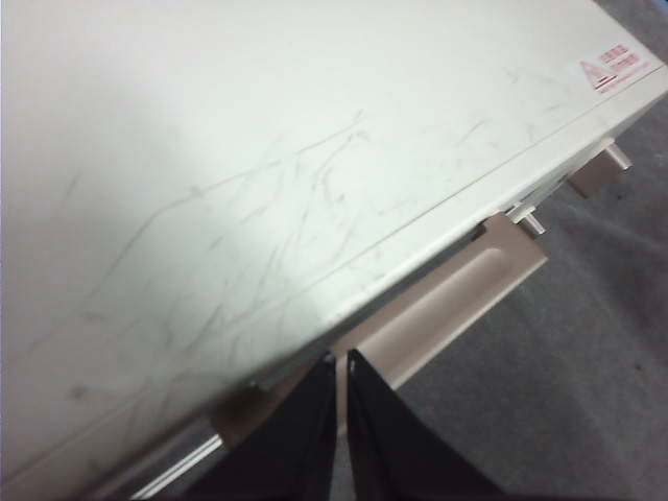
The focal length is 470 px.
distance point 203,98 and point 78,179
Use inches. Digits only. 2.0
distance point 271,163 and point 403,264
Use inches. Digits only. 2.2
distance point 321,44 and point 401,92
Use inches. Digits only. 1.5
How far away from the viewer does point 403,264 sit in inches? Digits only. 6.1
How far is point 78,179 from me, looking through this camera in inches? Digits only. 5.6
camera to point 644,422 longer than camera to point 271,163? Yes
